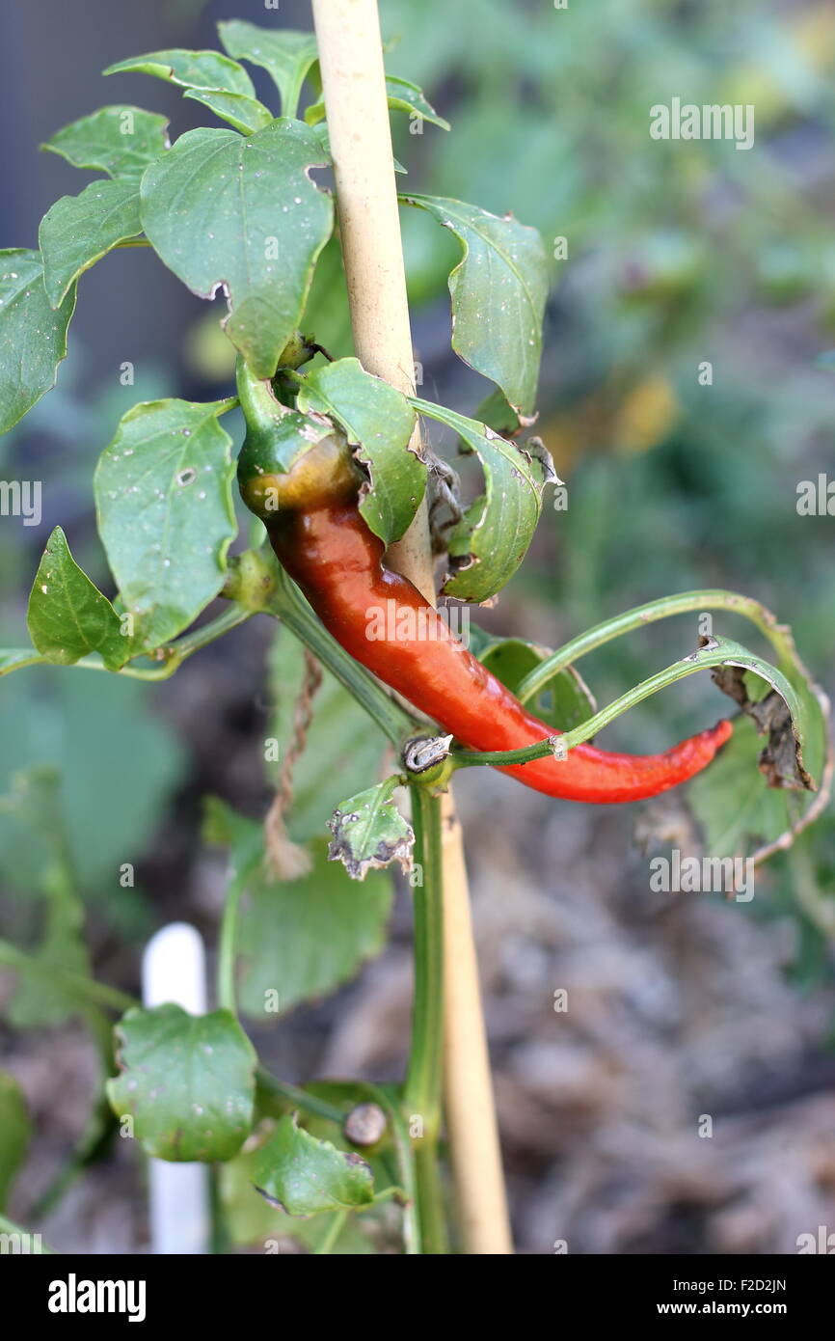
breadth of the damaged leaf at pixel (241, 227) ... 4 cm
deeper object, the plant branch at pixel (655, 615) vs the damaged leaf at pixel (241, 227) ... the plant branch
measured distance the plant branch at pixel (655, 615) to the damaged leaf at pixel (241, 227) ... 11 cm
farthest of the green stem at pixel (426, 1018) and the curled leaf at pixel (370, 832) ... the green stem
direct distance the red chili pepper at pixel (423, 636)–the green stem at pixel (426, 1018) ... 9 cm
